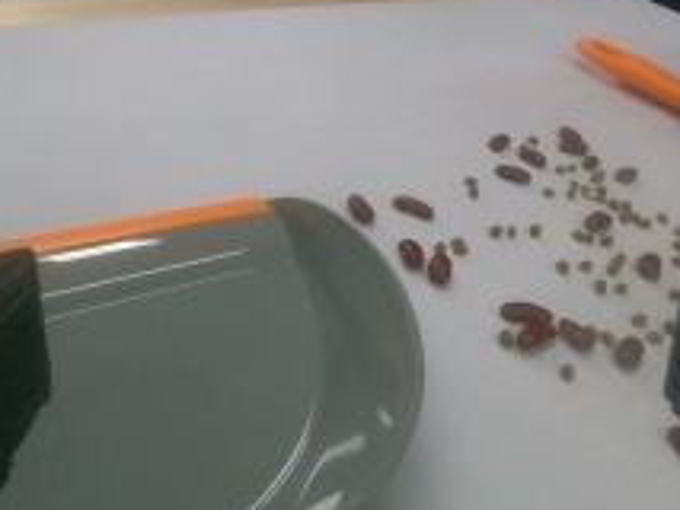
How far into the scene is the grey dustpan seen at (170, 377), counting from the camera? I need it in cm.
19.5 cm.
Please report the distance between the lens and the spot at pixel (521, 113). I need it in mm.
394 mm.
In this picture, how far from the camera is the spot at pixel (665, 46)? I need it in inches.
21.6 in.
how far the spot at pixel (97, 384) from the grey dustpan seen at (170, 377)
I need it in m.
0.020 m.
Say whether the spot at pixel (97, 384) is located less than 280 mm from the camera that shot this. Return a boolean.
True
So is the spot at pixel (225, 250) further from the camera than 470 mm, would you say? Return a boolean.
False
